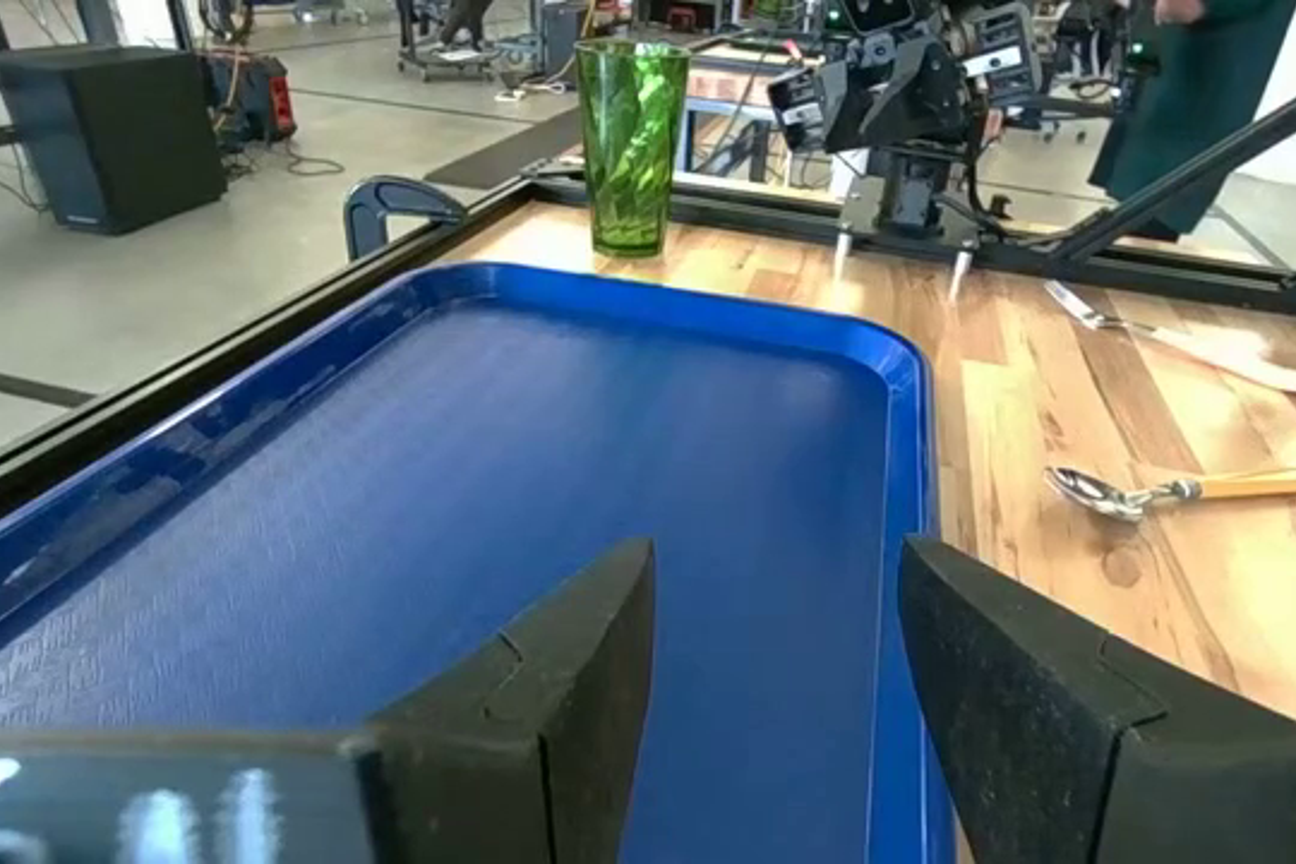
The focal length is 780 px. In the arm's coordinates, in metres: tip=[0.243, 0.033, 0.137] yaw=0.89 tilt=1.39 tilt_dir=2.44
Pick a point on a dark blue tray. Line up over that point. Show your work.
Dark blue tray: at (526, 416)
Where the gripper would land: below the image
Offset right in the image ≈ -0.106 m
Offset up in the image ≈ 0.294 m
Image right, in the arm's axes = (cos(yaw), sin(yaw)) = (cos(0.89), sin(0.89)) = (0.629, 0.777)
Image up, in the arm's axes = (-sin(yaw), cos(yaw)) = (-0.777, 0.629)
Move = offset right * image right + offset up * image up = -0.106 * (0.629, 0.777) + 0.294 * (-0.777, 0.629) = (-0.295, 0.103) m
Target = tip + move = (0.243, 0.033) + (-0.295, 0.103) = (-0.052, 0.136) m
Length of the move = sqrt((-0.295)^2 + 0.103^2) = 0.312 m
Lined up to begin with (within 0.02 m)? 0.312 >= 0.02, so no
